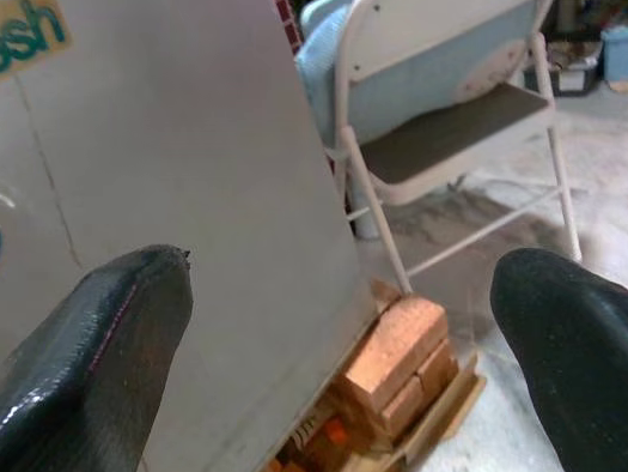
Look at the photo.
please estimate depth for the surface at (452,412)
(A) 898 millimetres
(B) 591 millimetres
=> A
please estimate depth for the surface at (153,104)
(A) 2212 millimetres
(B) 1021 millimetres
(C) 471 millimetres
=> C
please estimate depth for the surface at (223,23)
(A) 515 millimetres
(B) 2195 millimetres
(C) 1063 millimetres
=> A
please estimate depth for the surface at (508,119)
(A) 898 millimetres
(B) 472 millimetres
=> A
